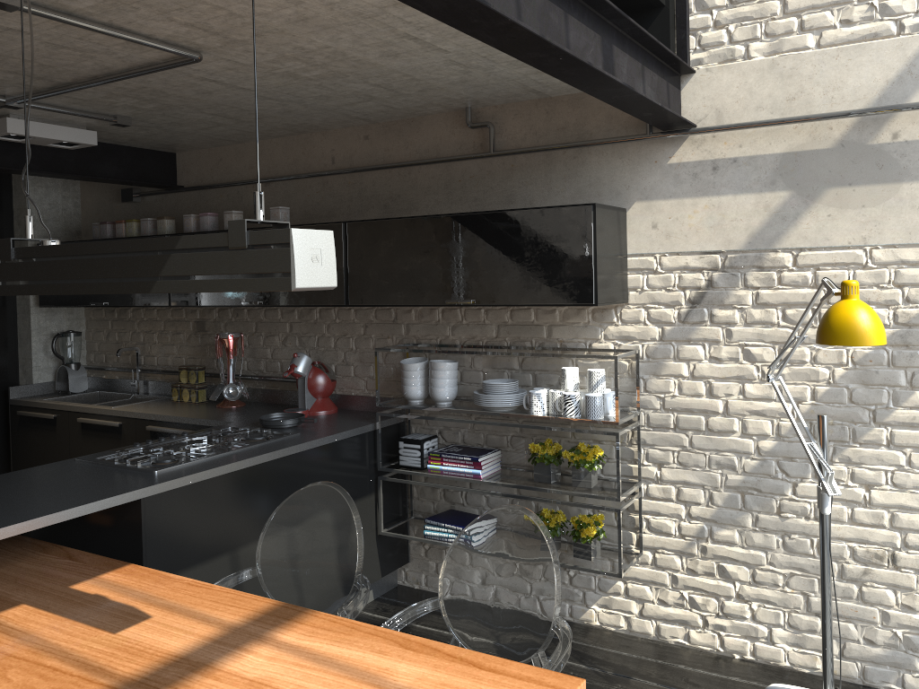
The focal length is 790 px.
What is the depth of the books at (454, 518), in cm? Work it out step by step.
Endpoints: (424, 521), (478, 515)
Actual span ≈ 26.0 cm
Apparent span = √((478 − 424)² + (521 − 515)²) = 54 px
Depth = focal length × actual span ÷ apparent span = 790 × 26.0 ÷ 54 = 380.4 cm
